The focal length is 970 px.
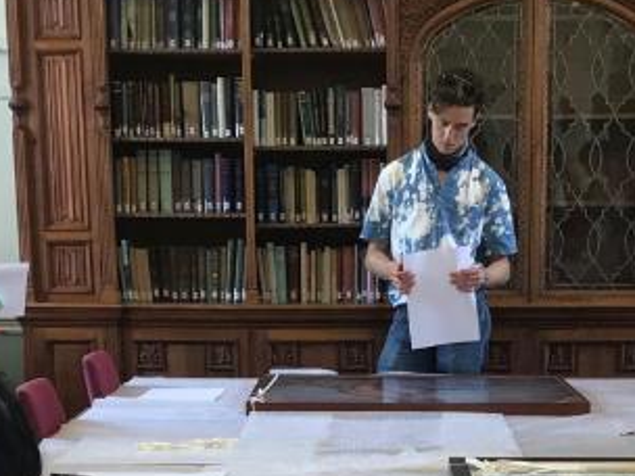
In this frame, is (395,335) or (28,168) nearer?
(395,335)

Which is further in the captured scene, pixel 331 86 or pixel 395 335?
pixel 331 86

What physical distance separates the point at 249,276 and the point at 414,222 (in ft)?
2.99

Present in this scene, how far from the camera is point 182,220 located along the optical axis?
3927mm

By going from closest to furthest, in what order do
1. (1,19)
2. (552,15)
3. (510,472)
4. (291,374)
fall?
(510,472) < (291,374) < (552,15) < (1,19)

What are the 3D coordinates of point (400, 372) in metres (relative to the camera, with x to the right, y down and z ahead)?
(0.24, 0.38, 2.71)

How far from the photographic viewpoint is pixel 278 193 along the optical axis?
145 inches

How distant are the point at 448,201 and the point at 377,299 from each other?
0.78m

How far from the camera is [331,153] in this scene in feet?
12.3

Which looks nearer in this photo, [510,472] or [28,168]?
[510,472]

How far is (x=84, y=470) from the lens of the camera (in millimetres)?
1760

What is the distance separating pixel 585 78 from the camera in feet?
11.3

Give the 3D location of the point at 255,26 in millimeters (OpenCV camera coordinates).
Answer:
(-217, -779, 3591)

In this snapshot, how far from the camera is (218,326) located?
368 cm

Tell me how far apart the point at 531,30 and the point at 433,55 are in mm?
357

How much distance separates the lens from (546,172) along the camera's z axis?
347 cm

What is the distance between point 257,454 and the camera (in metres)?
1.83

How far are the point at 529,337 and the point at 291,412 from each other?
5.41 ft

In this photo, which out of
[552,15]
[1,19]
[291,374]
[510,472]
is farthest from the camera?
[1,19]

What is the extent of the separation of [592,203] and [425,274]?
41.3 inches

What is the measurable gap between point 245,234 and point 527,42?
4.26 ft

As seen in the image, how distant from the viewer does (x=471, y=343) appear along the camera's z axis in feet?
9.35

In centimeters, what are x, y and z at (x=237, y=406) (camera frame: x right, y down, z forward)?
(-18, 39, 227)
